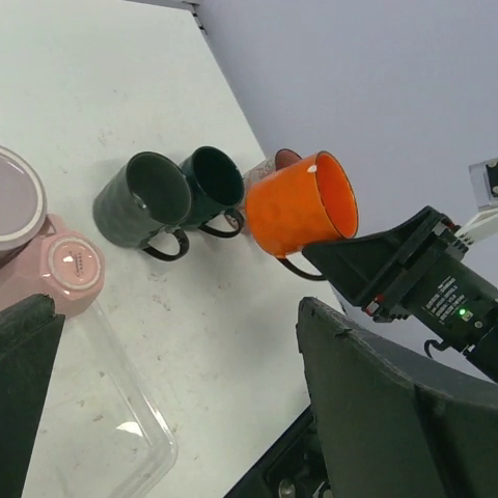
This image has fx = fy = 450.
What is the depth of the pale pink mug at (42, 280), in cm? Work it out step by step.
Actual size: about 7.1 cm
Endpoints: (15, 255), (78, 314)
Size in the image = sqrt((78 - 15)^2 + (314 - 255)^2) = 86 px
Depth = focal length * actual size / size in the image = 450 * 7.1 / 86 = 37.2 cm
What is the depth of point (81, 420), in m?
0.444
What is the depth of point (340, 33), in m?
0.738
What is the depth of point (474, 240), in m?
0.353
